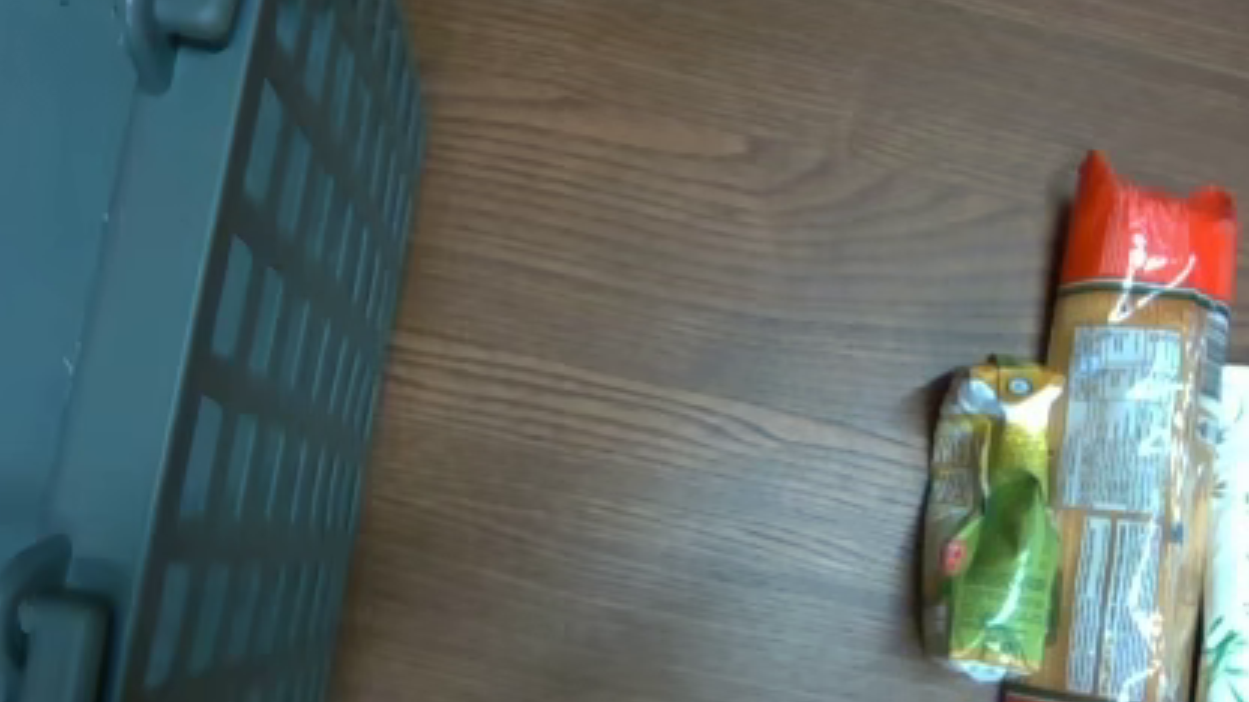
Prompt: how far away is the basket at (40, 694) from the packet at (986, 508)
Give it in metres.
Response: 0.322 metres

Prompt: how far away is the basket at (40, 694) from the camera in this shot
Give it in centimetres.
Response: 14.5 centimetres

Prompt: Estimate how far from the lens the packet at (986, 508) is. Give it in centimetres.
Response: 39.7 centimetres

